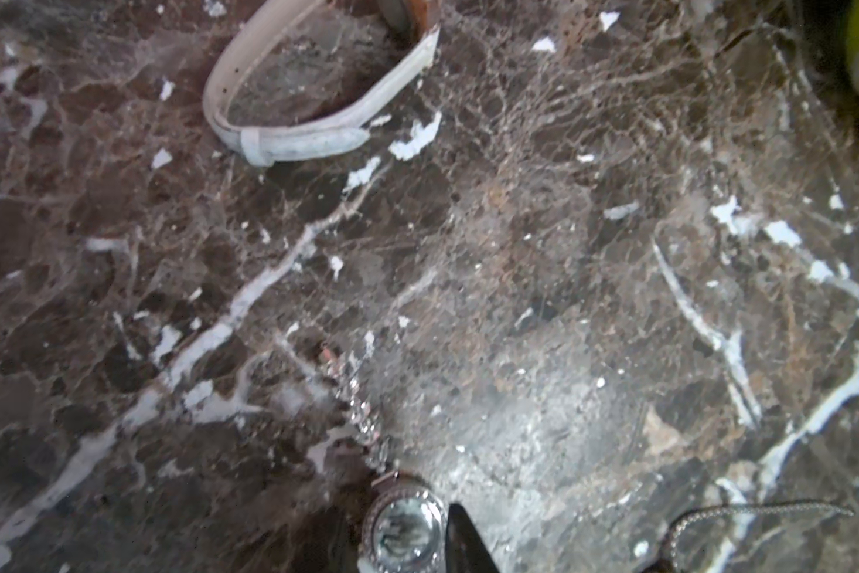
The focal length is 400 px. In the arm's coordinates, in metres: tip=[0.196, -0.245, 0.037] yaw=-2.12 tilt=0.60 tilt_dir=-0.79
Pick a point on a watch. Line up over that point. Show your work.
Watch: pixel (271, 25)
Going straight down, the gripper lands at: (381, 491)
Error right in the picture: about -0.034 m
Error up in the picture: about 0.127 m
Picture right, in the arm's axes = (cos(yaw), sin(yaw)) = (cos(-2.12), sin(-2.12)) = (-0.522, -0.853)
Picture up, in the arm's axes = (-sin(yaw), cos(yaw)) = (0.853, -0.522)
Move = error right * picture right + error up * picture up = -0.034 * (-0.522, -0.853) + 0.127 * (0.853, -0.522) = (0.126, -0.037) m
Target = tip + move = (0.196, -0.245) + (0.126, -0.037) = (0.322, -0.282) m
Length of the move = sqrt(0.126^2 + (-0.037)^2) = 0.131 m
Already lined up (within 0.02 m)? 0.131 >= 0.02, so no
